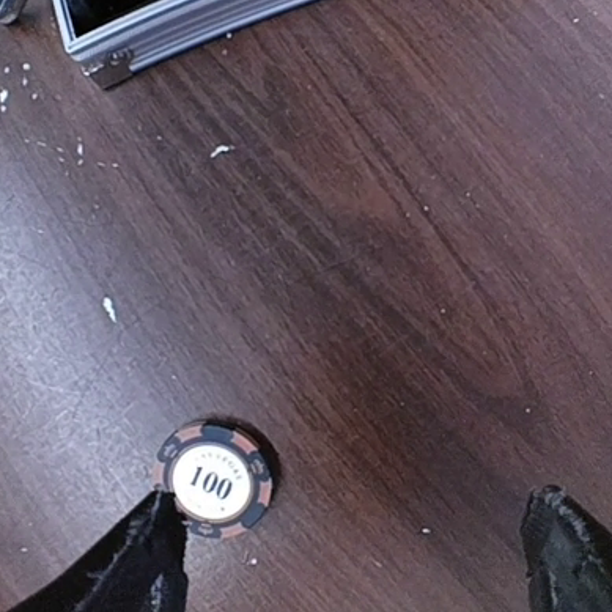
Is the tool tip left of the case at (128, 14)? no
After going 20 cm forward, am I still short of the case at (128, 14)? no
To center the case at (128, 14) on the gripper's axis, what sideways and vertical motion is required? left by 7.6 cm / up by 9.1 cm
